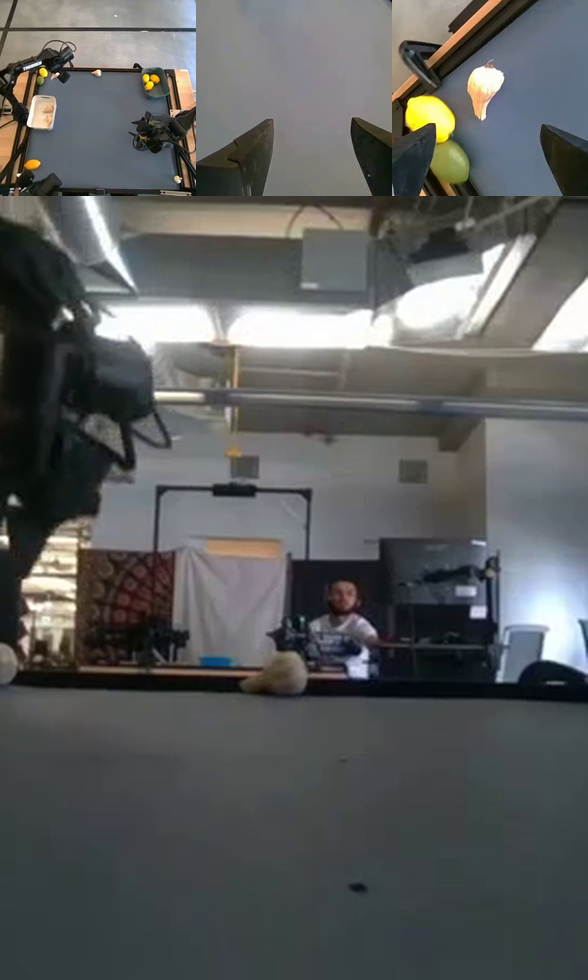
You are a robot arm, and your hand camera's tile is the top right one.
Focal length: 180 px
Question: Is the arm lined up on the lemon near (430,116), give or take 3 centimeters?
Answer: Nope.

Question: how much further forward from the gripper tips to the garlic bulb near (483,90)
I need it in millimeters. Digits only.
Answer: 81

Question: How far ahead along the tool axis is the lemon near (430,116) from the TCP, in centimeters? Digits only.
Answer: 9.4

